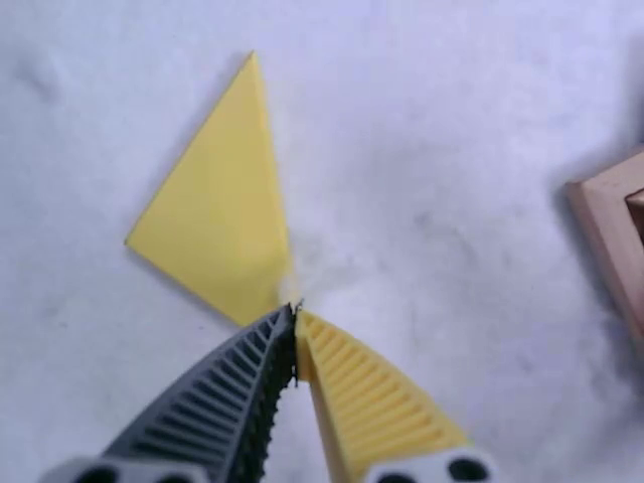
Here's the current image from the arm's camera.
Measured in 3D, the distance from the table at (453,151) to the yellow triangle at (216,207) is 75 millimeters.
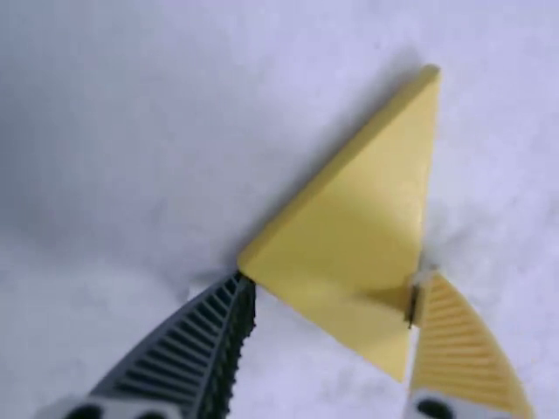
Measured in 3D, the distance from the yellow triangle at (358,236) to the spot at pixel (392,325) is 34 millimeters.
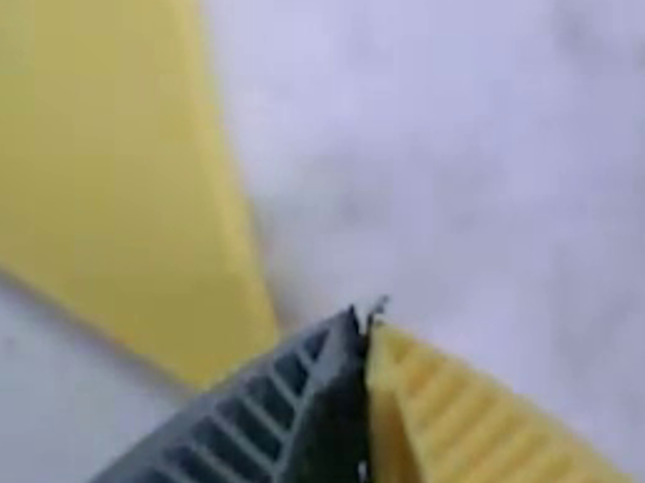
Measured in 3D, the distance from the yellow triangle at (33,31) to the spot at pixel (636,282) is 78 millimeters.
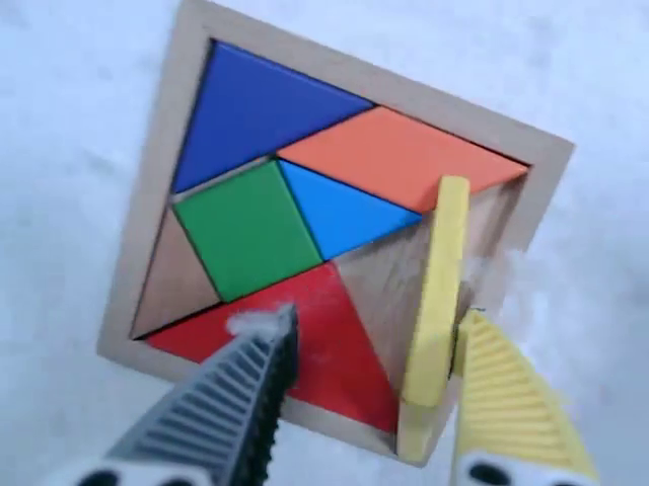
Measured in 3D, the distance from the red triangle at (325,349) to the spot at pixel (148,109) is 100 millimeters.
